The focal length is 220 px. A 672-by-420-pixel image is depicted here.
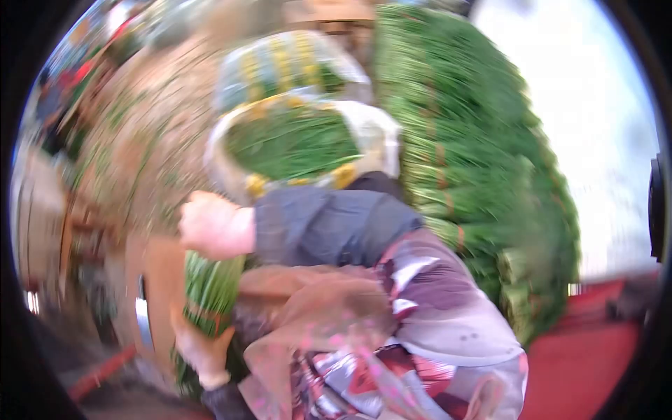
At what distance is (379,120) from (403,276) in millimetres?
445

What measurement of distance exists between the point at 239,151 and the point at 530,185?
3.683ft

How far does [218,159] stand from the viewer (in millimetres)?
603

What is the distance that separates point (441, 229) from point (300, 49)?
85.6 cm

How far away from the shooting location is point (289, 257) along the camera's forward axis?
23.1cm

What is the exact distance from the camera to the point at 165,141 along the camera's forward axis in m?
0.818

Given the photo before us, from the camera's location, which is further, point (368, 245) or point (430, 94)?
point (430, 94)

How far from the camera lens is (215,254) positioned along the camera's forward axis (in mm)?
230

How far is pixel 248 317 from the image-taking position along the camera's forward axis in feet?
1.303

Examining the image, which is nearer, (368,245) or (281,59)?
(368,245)

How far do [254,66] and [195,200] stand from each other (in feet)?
2.280

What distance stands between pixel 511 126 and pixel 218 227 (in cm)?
115.9

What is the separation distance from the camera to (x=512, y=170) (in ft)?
2.109

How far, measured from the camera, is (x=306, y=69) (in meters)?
0.722

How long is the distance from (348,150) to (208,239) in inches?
19.93

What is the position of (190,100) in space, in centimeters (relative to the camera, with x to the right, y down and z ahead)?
(-84.3, -62.2, 89.3)

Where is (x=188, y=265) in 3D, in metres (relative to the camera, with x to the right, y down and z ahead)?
(-0.255, 0.096, 0.292)

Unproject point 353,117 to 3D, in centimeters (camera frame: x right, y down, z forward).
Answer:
(4.1, -24.6, 54.0)

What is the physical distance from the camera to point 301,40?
2.280 ft

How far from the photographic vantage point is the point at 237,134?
643 millimetres
